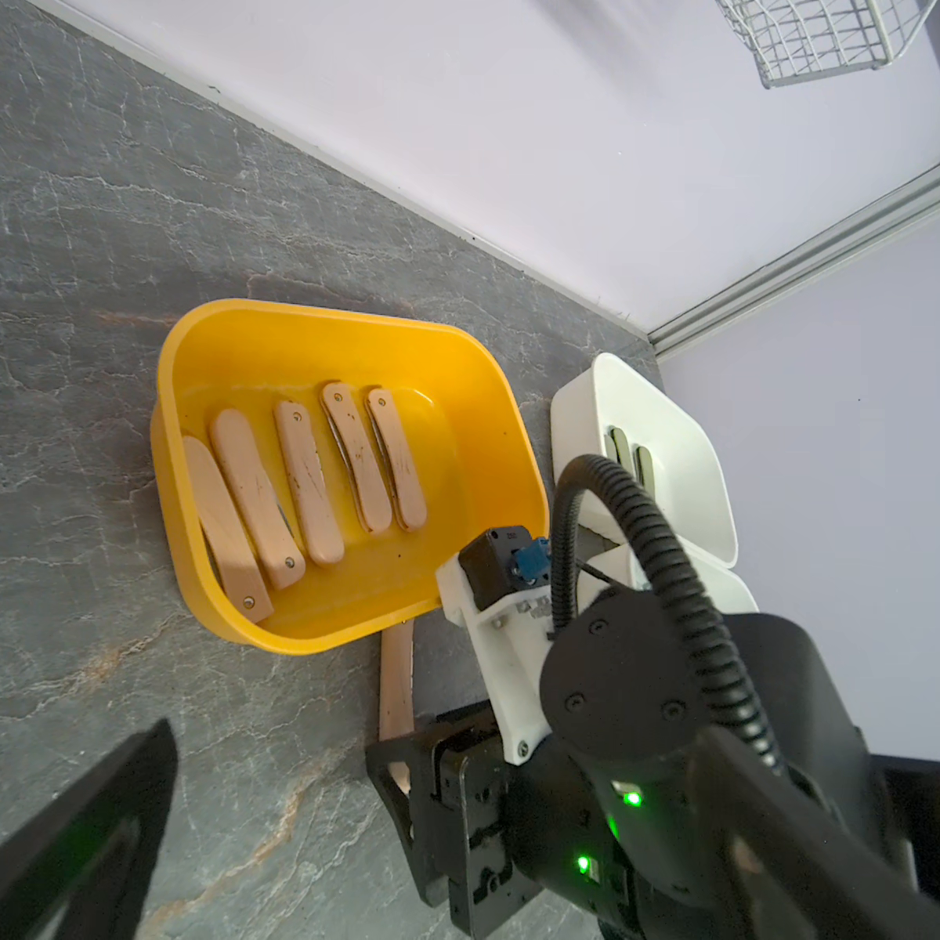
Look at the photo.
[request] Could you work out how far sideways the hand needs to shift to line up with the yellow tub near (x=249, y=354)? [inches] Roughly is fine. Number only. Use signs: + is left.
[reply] 4
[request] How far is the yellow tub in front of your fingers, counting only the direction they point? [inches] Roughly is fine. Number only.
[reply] 9
